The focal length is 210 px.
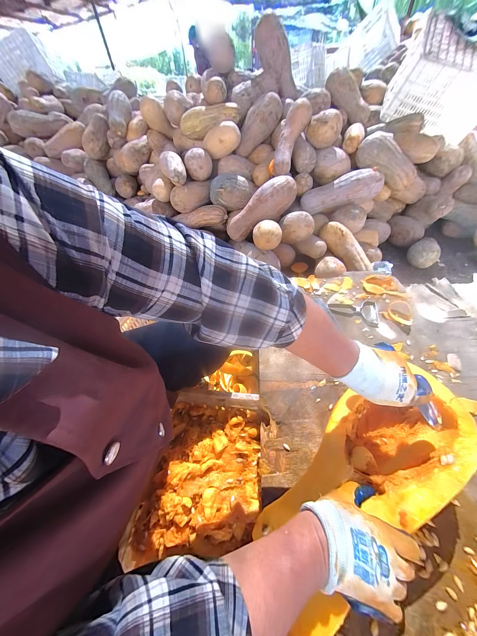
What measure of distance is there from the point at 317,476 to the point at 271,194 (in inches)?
47.02

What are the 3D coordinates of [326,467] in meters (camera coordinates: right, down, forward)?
(0.147, 0.250, 0.344)

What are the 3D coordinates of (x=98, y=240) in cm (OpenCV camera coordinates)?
(-9.2, -5.1, 13.6)

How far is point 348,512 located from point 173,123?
1.915 m

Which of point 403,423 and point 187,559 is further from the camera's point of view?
point 403,423

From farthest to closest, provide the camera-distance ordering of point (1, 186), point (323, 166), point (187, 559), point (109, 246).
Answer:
point (323, 166) > point (187, 559) > point (109, 246) > point (1, 186)

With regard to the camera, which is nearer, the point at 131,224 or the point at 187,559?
the point at 131,224

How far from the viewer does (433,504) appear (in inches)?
10.91

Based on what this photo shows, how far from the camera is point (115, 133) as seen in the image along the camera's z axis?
56.37 inches

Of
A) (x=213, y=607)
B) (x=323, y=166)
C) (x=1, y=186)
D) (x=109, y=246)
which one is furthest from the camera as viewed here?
(x=323, y=166)

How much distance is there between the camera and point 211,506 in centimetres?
42.2

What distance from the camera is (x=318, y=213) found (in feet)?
4.237

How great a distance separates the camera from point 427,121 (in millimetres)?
1316

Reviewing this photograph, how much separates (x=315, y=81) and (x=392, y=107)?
0.868 metres

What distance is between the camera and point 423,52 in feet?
3.591

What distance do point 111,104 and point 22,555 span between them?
86.63 inches

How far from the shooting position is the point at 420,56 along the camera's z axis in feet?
3.639

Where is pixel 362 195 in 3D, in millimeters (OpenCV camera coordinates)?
(716, -704, 1188)

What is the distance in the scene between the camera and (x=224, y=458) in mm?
479

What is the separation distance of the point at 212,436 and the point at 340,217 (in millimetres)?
1280

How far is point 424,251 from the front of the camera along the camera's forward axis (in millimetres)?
1194

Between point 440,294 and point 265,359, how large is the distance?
0.615 meters

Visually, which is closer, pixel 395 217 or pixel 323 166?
pixel 323 166
